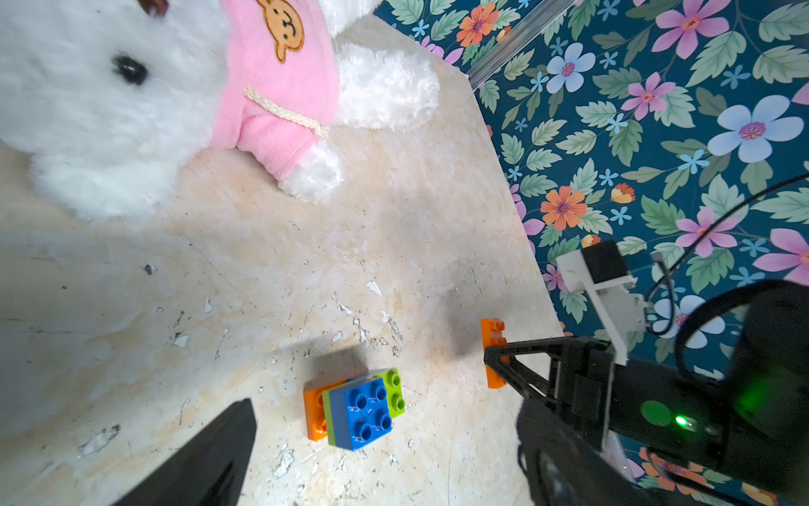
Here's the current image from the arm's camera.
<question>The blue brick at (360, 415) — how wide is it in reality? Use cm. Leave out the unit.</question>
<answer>3.7</answer>
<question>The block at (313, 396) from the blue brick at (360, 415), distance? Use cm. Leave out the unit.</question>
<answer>4.9</answer>
